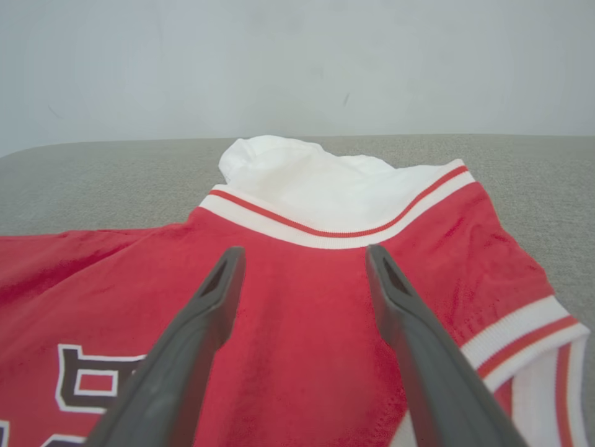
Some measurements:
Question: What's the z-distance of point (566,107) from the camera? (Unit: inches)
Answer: 14.5 inches

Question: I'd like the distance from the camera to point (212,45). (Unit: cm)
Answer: 46.3 centimeters

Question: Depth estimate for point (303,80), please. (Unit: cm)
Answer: 45.3 centimeters

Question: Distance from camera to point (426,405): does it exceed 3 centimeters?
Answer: yes

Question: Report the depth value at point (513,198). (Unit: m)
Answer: 0.180 meters

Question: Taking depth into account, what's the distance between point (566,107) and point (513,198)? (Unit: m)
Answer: 0.313 meters

